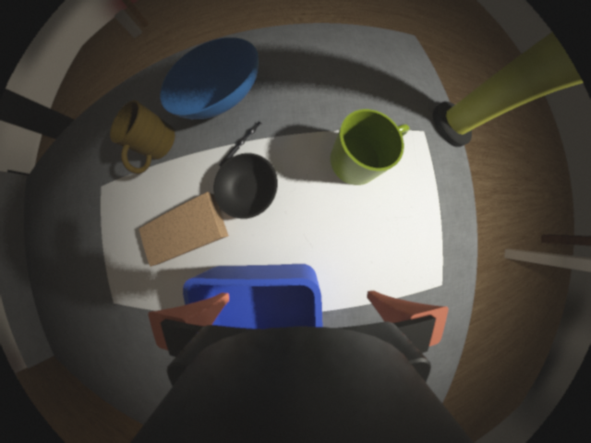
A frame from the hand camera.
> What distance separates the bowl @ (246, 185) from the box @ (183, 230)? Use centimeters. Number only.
11.1
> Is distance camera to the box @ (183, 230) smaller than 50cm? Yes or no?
Yes
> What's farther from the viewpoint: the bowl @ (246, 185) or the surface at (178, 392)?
bowl @ (246, 185)
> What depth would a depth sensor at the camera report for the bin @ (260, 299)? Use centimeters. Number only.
27.0
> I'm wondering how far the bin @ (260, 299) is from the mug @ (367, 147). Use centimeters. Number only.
27.1
